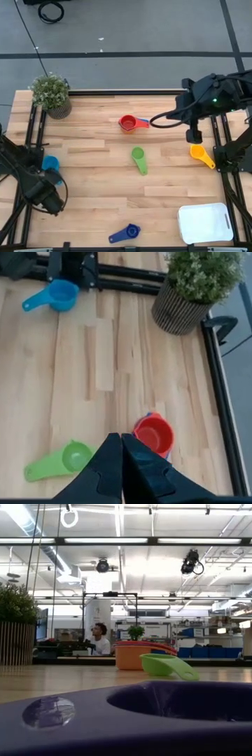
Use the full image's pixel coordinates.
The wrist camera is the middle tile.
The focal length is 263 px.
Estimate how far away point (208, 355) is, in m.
0.69
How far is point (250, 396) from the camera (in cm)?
178.9
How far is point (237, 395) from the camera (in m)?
1.77
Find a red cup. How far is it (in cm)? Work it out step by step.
Pixel: (154, 433)
Edge pixels: (140, 419), (173, 446)
Apparent size = √((173 − 140)² + (446 − 419)²) = 43 px
True size ≈ 8.2 cm
Distance = focal length × true size / apparent size = 263 × 8.2 / 43 = 50.2 cm
